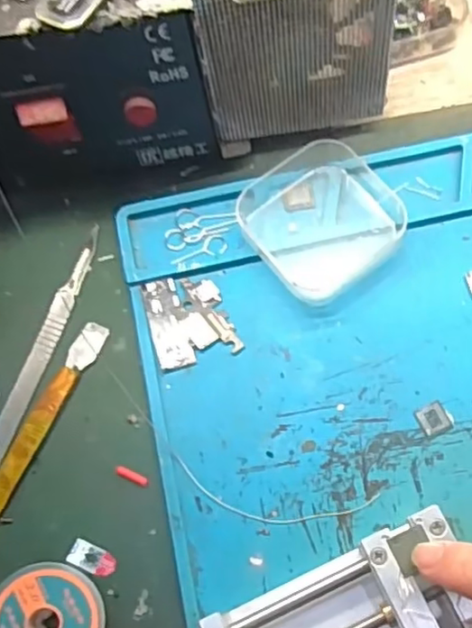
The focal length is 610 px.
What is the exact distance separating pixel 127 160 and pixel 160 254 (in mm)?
44

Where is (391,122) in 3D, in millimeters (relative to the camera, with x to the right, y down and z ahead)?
(80, -91, 325)

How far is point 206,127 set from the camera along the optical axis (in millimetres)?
301

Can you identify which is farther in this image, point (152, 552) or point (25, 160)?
point (25, 160)

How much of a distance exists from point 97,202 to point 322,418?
15.5 cm

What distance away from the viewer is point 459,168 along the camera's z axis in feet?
0.991

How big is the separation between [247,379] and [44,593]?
0.120 metres

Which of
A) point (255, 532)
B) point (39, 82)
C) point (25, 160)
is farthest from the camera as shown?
point (25, 160)

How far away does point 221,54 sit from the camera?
27.9 centimetres

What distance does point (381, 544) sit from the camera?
20.5 centimetres

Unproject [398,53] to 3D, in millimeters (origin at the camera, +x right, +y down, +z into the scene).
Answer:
(86, -129, 342)

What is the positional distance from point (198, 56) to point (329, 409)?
15.1 centimetres

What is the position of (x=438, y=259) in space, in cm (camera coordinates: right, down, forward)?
(9.4, -2.3, 28.5)

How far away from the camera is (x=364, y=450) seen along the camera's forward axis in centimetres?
25.2

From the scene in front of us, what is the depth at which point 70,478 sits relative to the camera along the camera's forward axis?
268mm

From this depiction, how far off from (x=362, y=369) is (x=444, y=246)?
0.238 feet

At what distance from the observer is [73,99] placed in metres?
0.279

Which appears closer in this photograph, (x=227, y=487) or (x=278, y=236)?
(x=227, y=487)

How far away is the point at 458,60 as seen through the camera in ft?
1.116

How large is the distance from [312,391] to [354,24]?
0.153m

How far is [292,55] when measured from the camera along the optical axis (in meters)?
0.286

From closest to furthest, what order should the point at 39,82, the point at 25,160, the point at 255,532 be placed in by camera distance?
the point at 255,532
the point at 39,82
the point at 25,160
